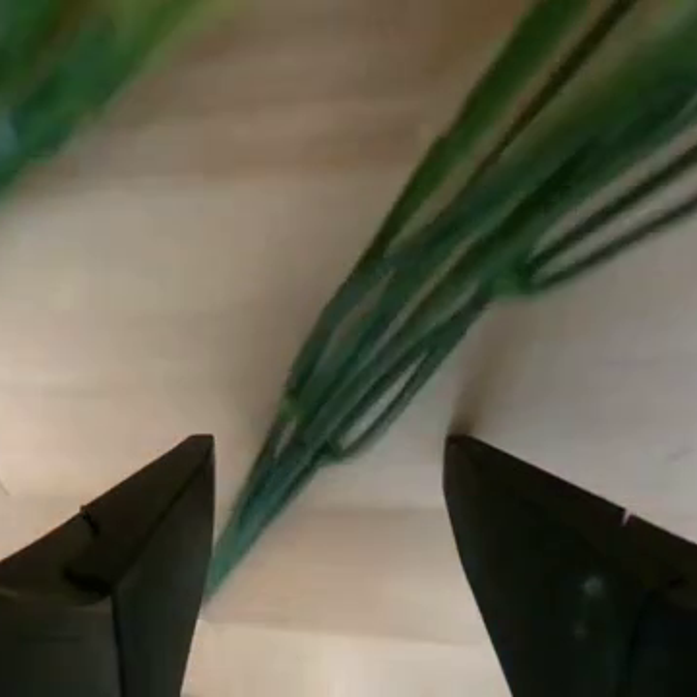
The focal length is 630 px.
how much up/down does the arm need to go, in the end effector's frame, to face the green stem @ column 285, row 475 straight on
Answer in cm. 0.5 down
